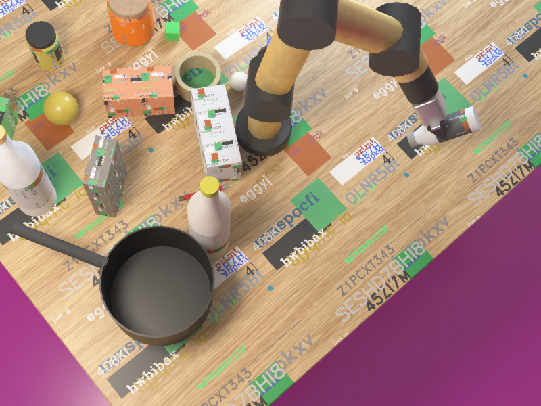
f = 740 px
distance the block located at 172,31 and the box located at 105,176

42 cm

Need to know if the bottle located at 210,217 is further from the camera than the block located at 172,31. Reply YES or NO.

NO

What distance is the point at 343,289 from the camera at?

143 cm

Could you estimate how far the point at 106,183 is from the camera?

129 cm

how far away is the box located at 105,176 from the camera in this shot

129 cm

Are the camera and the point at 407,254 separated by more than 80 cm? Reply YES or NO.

YES

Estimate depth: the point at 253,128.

146 cm

